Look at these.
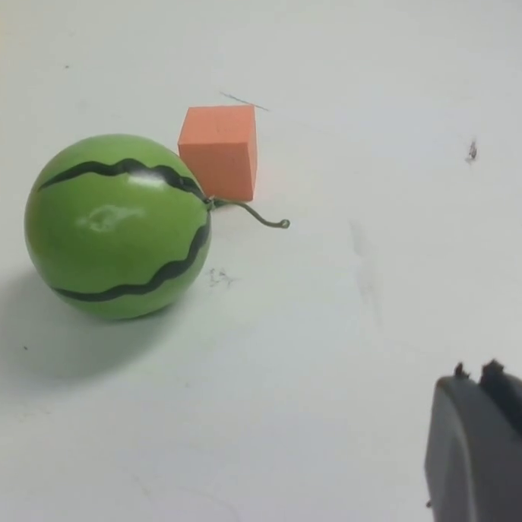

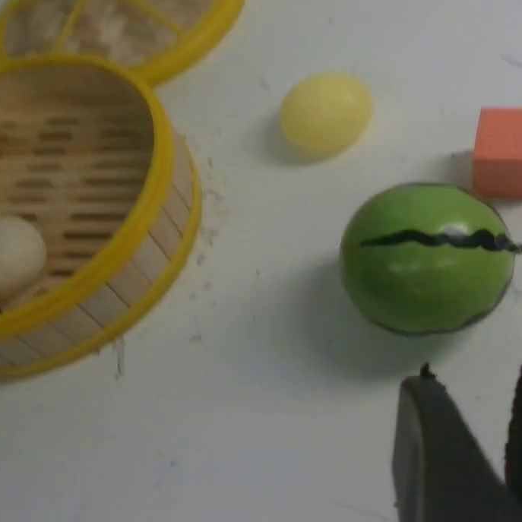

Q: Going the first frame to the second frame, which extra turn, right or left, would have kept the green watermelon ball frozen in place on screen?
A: right
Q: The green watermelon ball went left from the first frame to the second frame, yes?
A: no
